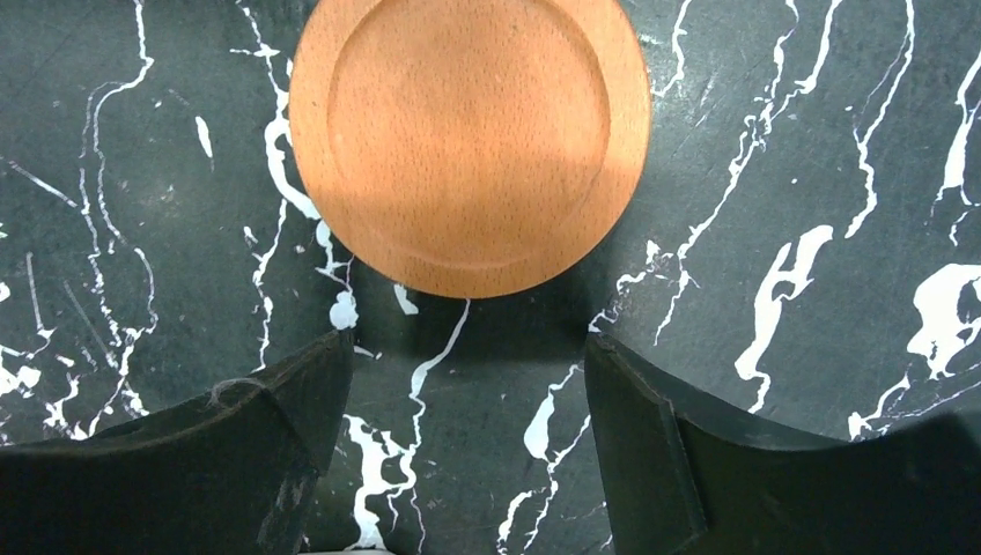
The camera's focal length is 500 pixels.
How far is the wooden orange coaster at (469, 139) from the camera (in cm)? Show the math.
Actual span ~ 8.9 cm
Opposite edges: (294, 149), (648, 149)
Span in the image = 648 - 294 = 354 px
Distance from the camera = focal length * actual span / span in the image = 500 * 8.9 / 354 = 12.6 cm
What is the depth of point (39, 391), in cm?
16.6
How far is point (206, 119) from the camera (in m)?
0.131
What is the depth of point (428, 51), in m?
0.119
